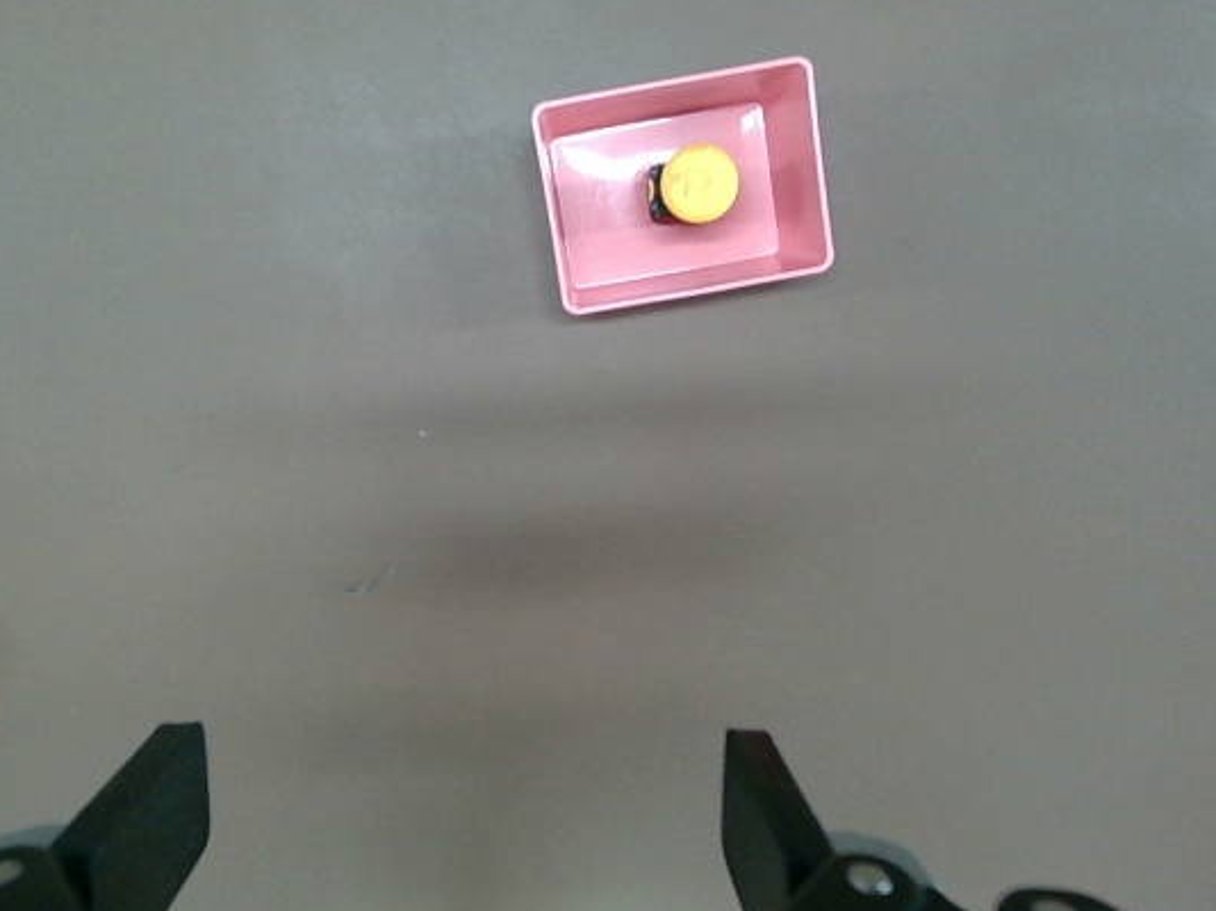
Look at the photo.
How wide does the pink bin measure (cm)? No need to be exact. Digits only. -> 15
What does the matte yellow button measure across (cm)? No need to be exact. Digits only. -> 4
the pink bin or the matte yellow button nearer to camera -> matte yellow button
